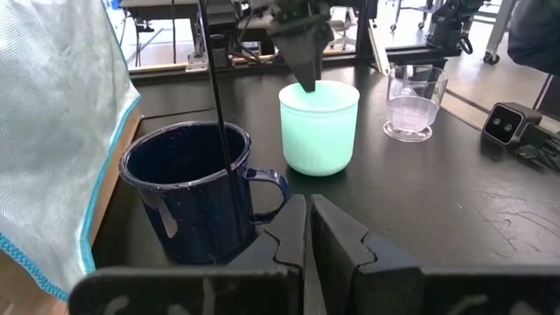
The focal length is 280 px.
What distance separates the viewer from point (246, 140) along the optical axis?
0.23 meters

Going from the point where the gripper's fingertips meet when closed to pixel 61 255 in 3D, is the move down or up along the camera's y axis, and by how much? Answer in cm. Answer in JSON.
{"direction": "down", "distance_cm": 3.6}

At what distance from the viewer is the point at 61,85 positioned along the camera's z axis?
9.28 inches

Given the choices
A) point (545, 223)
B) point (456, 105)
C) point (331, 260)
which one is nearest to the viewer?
point (331, 260)

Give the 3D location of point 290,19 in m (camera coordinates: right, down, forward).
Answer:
(0.009, -0.146, 0.293)

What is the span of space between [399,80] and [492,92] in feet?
10.31

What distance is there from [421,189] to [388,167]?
0.160ft

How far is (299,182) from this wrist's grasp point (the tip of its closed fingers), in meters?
0.22

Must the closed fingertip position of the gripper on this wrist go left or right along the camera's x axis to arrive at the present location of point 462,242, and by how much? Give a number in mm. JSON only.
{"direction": "right", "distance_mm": 150}

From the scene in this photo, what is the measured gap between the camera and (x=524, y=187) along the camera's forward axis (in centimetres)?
30.6

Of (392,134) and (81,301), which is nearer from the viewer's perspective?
(81,301)

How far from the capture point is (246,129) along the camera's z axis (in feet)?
1.45

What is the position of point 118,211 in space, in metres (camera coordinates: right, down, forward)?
(-0.172, 0.053, 0.295)

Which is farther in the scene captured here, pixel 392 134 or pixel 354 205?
pixel 392 134

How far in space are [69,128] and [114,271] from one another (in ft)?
0.86

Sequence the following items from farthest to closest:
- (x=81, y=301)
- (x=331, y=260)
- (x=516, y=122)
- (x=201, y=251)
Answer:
(x=516, y=122)
(x=201, y=251)
(x=331, y=260)
(x=81, y=301)

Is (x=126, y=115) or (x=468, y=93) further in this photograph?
(x=468, y=93)

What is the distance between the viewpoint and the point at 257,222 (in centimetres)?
26.0

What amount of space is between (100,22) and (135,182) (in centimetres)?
28.3

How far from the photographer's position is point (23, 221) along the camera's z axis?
155 mm

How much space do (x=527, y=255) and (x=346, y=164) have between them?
0.595 feet

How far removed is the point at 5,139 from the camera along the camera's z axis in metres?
0.17

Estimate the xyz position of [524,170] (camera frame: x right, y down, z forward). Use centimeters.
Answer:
(28.6, 1.1, 33.1)

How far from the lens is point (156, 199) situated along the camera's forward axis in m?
0.20

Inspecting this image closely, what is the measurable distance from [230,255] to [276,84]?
436 millimetres

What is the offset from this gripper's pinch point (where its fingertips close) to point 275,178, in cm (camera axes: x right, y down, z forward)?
(-1.6, -0.5, 12.4)

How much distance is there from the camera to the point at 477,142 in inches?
15.19
